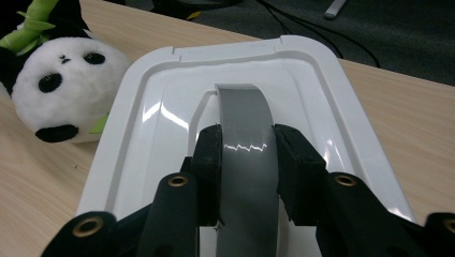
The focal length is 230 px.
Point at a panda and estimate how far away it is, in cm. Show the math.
Location: (60, 79)
Edge pixels: (20, 119), (105, 44)
Size in the image = √((105 - 20)² + (119 - 44)²) = 113 px
True size ≈ 12.8 cm
Distance = focal length · true size / size in the image = 230 · 12.8 / 113 = 26.1 cm
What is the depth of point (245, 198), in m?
0.093
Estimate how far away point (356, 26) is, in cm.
143.1
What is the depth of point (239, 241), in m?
0.091
